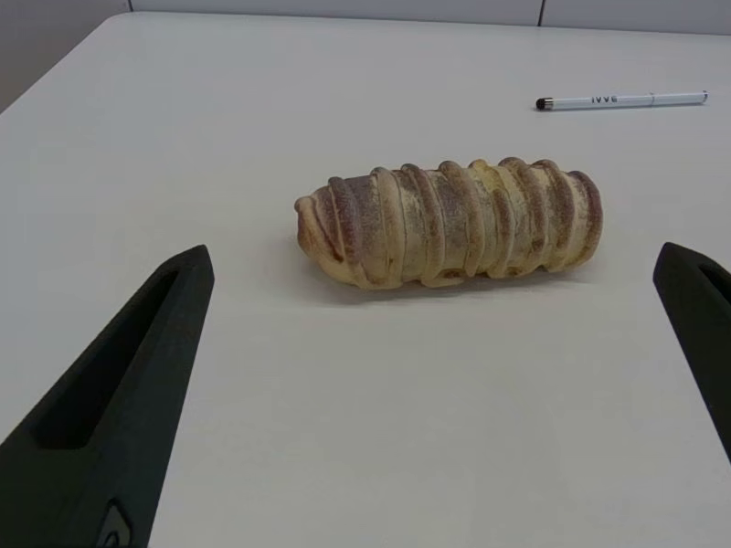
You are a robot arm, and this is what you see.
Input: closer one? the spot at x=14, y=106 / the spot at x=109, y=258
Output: the spot at x=109, y=258
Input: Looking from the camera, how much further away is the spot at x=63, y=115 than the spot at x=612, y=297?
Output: 13.3 centimetres
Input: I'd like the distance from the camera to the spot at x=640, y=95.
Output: 44.3 centimetres
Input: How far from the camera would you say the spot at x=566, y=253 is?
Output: 27.3 centimetres
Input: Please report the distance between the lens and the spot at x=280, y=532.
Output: 19.1 centimetres
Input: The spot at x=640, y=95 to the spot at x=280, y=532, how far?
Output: 41.2 centimetres
